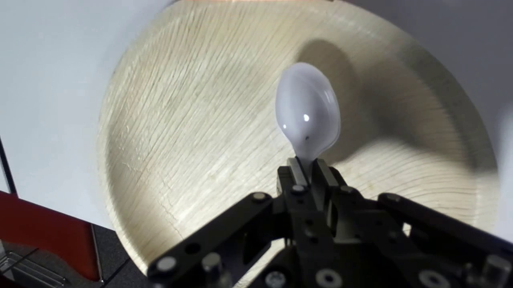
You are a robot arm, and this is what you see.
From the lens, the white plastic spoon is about 6.3 in away.
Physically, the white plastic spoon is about 2.1 in in length.
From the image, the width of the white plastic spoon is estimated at 1.5 in.
